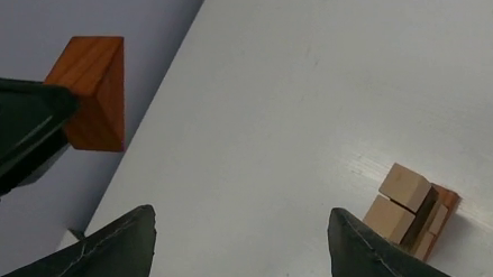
Would shifting the tan cube at column 385, row 218 to the left, in the camera's view, reduce its clearance from the reddish-brown block at column 88, row 68?
Answer: yes
In a re-render with exponential distance fog, which would show stronger contrast, the tan cube at column 385, row 218 or the reddish-brown block at column 88, row 68?
Answer: the reddish-brown block
Sorting the tan cube at column 385, row 218 and the reddish-brown block at column 88, row 68 by pixel x in ascending order, which comes first, the tan cube at column 385, row 218 or the reddish-brown block at column 88, row 68?
Answer: the reddish-brown block
With focus locked on the reddish-brown block at column 88, row 68, does the tan cube at column 385, row 218 sit in front of the focus or behind the focus?
Answer: behind the focus
